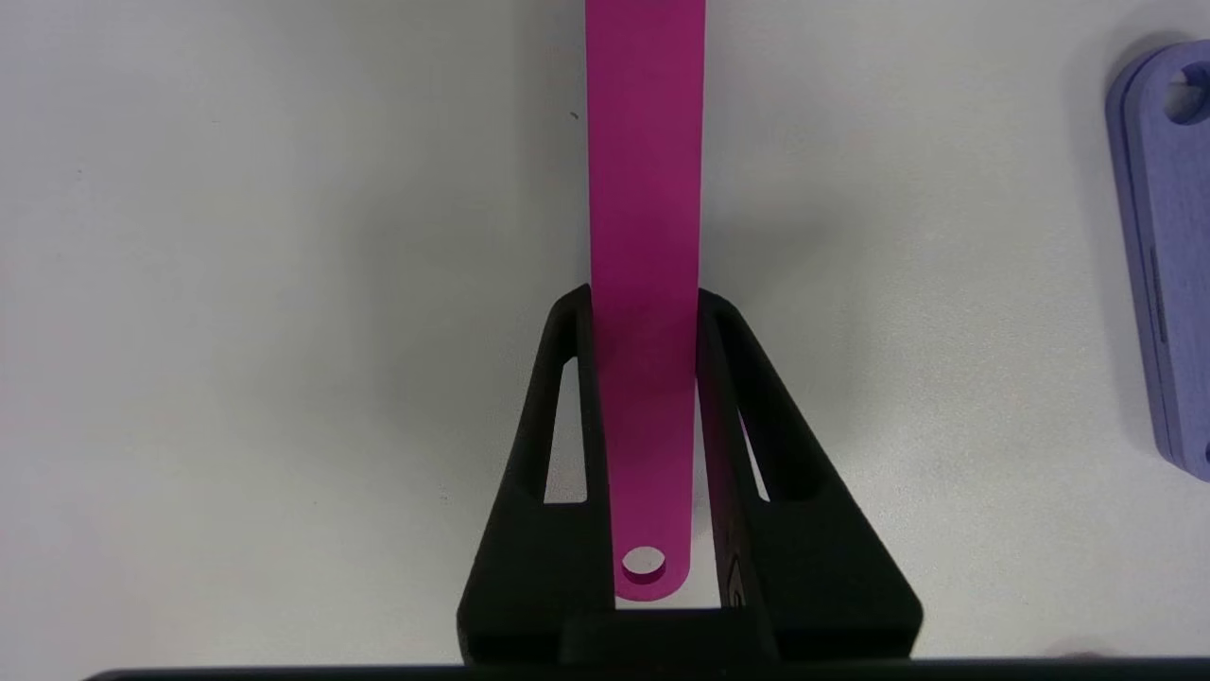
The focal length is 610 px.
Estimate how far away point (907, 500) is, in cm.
13.6
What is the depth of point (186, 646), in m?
0.162
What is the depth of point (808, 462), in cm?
8.5
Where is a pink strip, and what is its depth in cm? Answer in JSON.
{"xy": [645, 31], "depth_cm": 9.4}
